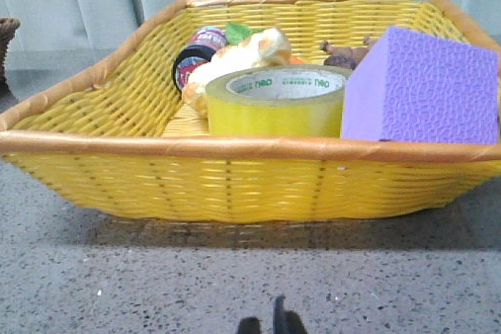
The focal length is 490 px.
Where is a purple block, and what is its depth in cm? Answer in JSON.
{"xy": [421, 87], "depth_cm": 23.8}
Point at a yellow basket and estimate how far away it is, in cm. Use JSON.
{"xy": [112, 169], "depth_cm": 25.6}
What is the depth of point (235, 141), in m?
0.233
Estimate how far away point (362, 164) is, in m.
0.237
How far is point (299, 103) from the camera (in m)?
0.288
